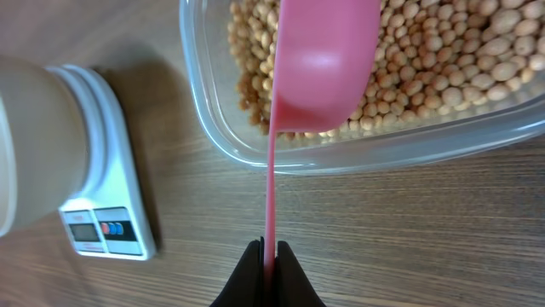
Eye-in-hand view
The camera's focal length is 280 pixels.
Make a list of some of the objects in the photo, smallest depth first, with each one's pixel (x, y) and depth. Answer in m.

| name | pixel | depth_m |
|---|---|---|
| beige bean | [536, 62] | 0.100 |
| beige bean | [529, 27] | 0.100 |
| beige bean | [525, 45] | 0.101 |
| beige bean | [503, 21] | 0.103 |
| beige bean | [503, 71] | 0.104 |
| beige bean | [497, 46] | 0.105 |
| beige bean | [498, 92] | 0.106 |
| beige bean | [486, 63] | 0.108 |
| beige bean | [483, 81] | 0.108 |
| beige bean | [470, 93] | 0.110 |
| beige bean | [470, 72] | 0.111 |
| beige bean | [453, 95] | 0.112 |
| beige bean | [457, 78] | 0.112 |
| beige bean | [417, 99] | 0.122 |
| clear plastic container | [214, 75] | 0.145 |
| beige plastic bowl | [44, 151] | 0.217 |
| white digital kitchen scale | [107, 217] | 0.299 |

